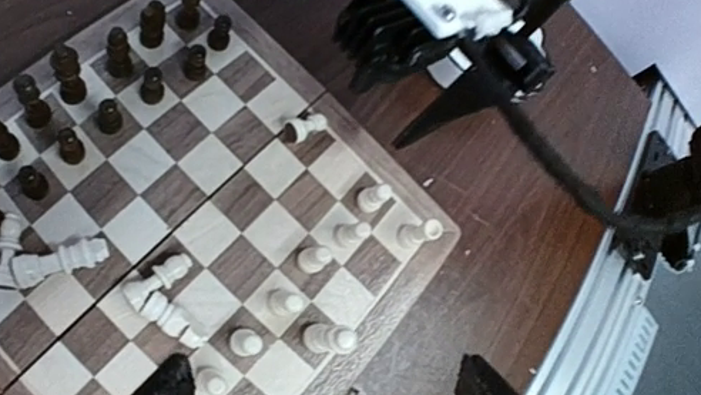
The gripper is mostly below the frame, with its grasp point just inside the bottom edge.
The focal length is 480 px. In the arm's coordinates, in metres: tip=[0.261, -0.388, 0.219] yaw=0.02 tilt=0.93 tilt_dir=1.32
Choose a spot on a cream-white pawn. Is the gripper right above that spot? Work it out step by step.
Cream-white pawn: at (412, 236)
Where the gripper would land: (218, 359)
Gap right in the image ≈ 0.121 m
Gap up in the image ≈ 0.081 m
Image right, in the arm's axes = (cos(yaw), sin(yaw)) = (cos(0.02), sin(0.02)) = (1.000, 0.020)
Image up, in the arm's axes = (-sin(yaw), cos(yaw)) = (-0.020, 1.000)
Move = gap right × image right + gap up × image up = 0.121 × (1.000, 0.020) + 0.081 × (-0.020, 1.000) = (0.119, 0.083) m
Goal = tip + move = (0.261, -0.388) + (0.119, 0.083) = (0.380, -0.305) m
Distance to move = √(0.119² + 0.083²) = 0.145 m
Lined up (within 0.02 m)? 0.145 ≥ 0.02, so no
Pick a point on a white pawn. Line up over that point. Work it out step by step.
White pawn: at (371, 197)
Where the gripper would land: (218, 359)
Gap right in the image ≈ 0.088 m
Gap up in the image ≈ 0.102 m
Image right, in the arm's axes = (cos(yaw), sin(yaw)) = (cos(0.02), sin(0.02)) = (1.000, 0.020)
Image up, in the arm's axes = (-sin(yaw), cos(yaw)) = (-0.020, 1.000)
Move = gap right × image right + gap up × image up = 0.088 × (1.000, 0.020) + 0.102 × (-0.020, 1.000) = (0.086, 0.104) m
Goal = tip + move = (0.261, -0.388) + (0.086, 0.104) = (0.347, -0.284) m
Distance to move = √(0.086² + 0.104²) = 0.135 m
Lined up before the move (within 0.02 m)? 0.135 ≥ 0.02, so no
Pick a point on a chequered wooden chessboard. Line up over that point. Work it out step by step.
Chequered wooden chessboard: at (200, 178)
Where the gripper would land: (218, 359)
Gap right in the image ≈ -0.018 m
Gap up in the image ≈ 0.105 m
Image right, in the arm's axes = (cos(yaw), sin(yaw)) = (cos(0.02), sin(0.02)) = (1.000, 0.020)
Image up, in the arm's axes = (-sin(yaw), cos(yaw)) = (-0.020, 1.000)
Move = gap right × image right + gap up × image up = -0.018 × (1.000, 0.020) + 0.105 × (-0.020, 1.000) = (-0.020, 0.105) m
Goal = tip + move = (0.261, -0.388) + (-0.020, 0.105) = (0.241, -0.283) m
Distance to move = √((-0.020)² + 0.105²) = 0.107 m
Lined up before the move (within 0.02 m)? 0.107 ≥ 0.02, so no
